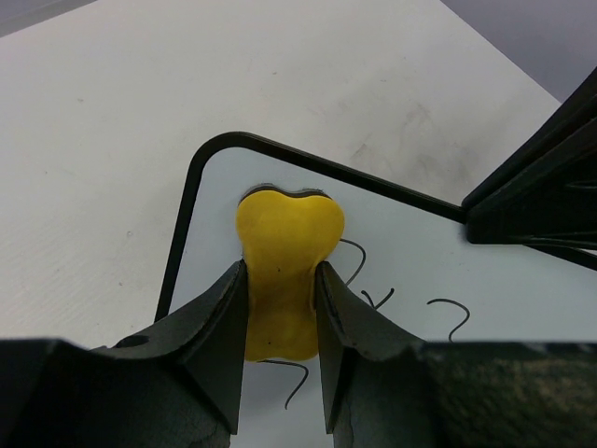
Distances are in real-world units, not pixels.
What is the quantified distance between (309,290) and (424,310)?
5.7 centimetres

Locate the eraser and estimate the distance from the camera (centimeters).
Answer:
(284, 247), 13.6 centimeters

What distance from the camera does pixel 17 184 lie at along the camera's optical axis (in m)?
0.273

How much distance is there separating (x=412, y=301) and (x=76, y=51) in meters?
0.354

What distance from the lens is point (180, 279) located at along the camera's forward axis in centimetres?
16.4

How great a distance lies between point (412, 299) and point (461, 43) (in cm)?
42.3

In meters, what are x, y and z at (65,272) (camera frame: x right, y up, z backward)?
(-0.164, -0.031, -0.259)

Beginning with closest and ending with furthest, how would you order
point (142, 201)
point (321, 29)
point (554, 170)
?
1. point (554, 170)
2. point (142, 201)
3. point (321, 29)

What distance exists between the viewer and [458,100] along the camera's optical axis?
415 millimetres

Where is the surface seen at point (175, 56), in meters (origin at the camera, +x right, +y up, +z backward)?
(-0.116, 0.164, -0.348)

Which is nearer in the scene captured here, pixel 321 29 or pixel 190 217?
pixel 190 217

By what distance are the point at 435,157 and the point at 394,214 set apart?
0.845 feet

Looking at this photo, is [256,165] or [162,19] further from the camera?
[162,19]

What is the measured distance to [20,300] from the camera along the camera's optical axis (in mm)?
245

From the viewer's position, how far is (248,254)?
0.448ft

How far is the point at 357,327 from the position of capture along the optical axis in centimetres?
8.3

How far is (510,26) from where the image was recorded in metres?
0.487

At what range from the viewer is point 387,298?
0.163 m
